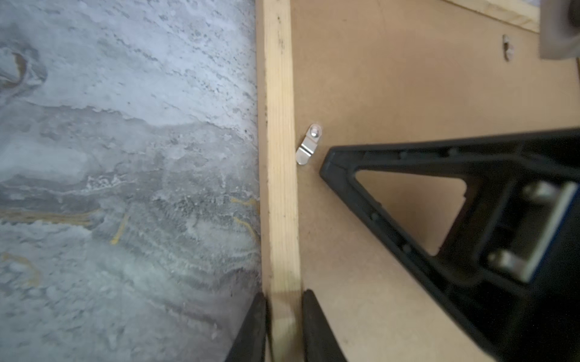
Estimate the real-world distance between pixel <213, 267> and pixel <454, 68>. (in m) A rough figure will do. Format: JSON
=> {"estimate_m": 0.20}
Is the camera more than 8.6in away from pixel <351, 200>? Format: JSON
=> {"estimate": false}
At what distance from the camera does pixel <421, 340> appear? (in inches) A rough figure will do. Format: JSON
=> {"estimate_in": 5}
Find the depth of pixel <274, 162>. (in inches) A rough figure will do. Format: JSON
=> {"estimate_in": 4}
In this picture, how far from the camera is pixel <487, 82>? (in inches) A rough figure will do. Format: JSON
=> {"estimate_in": 6}
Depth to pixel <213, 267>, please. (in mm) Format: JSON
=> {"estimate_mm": 99}
